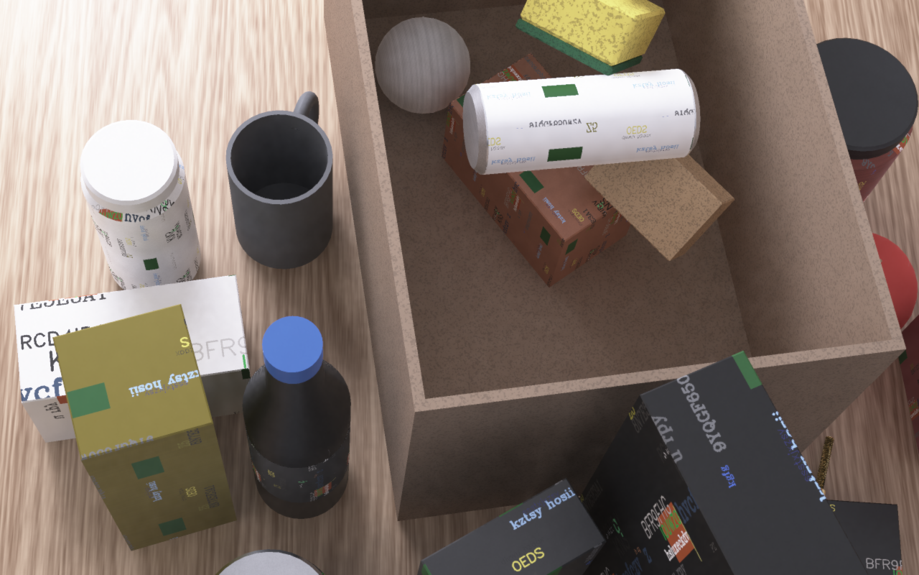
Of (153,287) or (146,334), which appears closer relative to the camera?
(146,334)

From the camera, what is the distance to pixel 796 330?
903 millimetres

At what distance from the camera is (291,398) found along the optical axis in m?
0.758

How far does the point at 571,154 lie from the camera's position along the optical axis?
0.855 m

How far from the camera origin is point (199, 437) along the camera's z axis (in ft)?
2.478

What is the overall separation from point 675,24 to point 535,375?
29.1 cm

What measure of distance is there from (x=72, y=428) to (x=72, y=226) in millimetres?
152

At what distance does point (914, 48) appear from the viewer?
110.6 centimetres

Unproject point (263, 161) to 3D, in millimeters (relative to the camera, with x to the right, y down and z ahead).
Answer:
(-131, -84, 979)

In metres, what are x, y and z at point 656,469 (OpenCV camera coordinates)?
(0.091, 0.084, 0.677)

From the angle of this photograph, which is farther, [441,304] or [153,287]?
[441,304]

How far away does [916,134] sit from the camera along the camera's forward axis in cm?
107.7

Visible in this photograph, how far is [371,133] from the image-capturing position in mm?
792

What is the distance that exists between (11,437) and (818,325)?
509 mm

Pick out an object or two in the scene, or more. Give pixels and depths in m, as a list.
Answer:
- jar [140,205]: 0.853 m
- box [663,200]: 0.906 m

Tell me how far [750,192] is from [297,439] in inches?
13.95

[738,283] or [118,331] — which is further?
[738,283]

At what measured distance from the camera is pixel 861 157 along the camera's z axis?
0.916 m
